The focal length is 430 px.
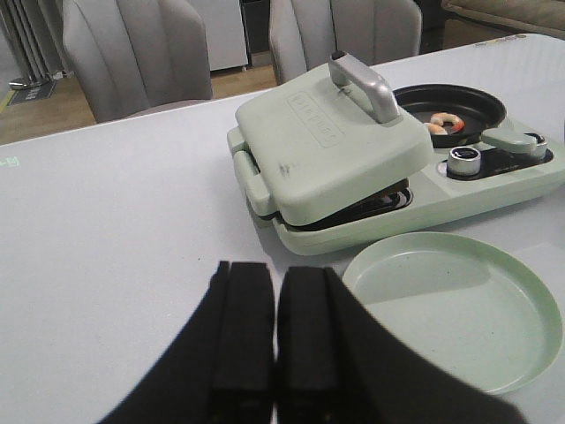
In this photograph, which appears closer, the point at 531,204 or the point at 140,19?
the point at 531,204

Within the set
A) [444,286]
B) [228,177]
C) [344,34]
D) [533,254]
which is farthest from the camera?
[344,34]

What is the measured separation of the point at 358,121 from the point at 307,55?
0.981m

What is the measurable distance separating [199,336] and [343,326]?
0.027 m

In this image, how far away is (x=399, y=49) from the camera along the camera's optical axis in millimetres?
1358

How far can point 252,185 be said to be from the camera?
463 mm

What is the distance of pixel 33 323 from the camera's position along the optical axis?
0.441 meters

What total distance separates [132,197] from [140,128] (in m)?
0.241

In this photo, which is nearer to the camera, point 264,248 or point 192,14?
point 264,248

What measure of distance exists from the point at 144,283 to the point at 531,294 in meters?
0.383

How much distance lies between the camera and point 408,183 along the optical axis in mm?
446

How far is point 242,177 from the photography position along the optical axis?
1.629 feet

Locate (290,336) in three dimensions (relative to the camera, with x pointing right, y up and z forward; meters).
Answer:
(0.002, -0.029, 0.087)

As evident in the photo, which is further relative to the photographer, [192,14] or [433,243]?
[192,14]

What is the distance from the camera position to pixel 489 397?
0.211ft

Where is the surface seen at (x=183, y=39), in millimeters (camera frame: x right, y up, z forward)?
(-367, 561, 1598)

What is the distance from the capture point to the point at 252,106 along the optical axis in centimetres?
57.6

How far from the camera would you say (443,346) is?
1.205ft

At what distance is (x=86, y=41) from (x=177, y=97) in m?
0.378

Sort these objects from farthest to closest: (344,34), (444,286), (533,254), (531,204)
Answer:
(344,34), (531,204), (533,254), (444,286)

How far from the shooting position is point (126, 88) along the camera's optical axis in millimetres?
1618

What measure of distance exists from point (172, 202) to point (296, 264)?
21.3 centimetres

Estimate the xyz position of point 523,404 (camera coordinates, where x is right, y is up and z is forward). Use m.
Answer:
(0.179, -0.158, 0.325)
